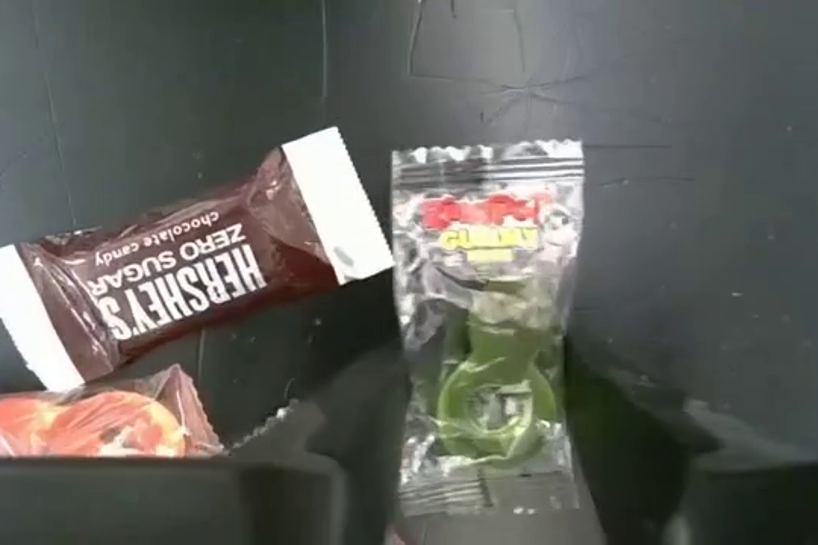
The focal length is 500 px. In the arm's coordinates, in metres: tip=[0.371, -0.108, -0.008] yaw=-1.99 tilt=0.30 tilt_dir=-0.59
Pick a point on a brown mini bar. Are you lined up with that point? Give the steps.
Brown mini bar: pixel (97, 294)
Where the gripper would land: (483, 357)
Offset right in the picture: about -0.075 m
Offset up in the picture: about 0.016 m
Picture right, in the arm's axes = (cos(yaw), sin(yaw)) = (cos(-1.99), sin(-1.99)) = (-0.407, -0.913)
Picture up, in the arm's axes = (-sin(yaw), cos(yaw)) = (0.913, -0.407)
Move = offset right * picture right + offset up * picture up = -0.075 * (-0.407, -0.913) + 0.016 * (0.913, -0.407) = (0.045, 0.062) m
New position = tip + move = (0.371, -0.108) + (0.045, 0.062) = (0.416, -0.046) m
Length of the move = sqrt(0.045^2 + 0.062^2) = 0.077 m
Lined up (within 0.02 m)? 0.077 >= 0.02, so no
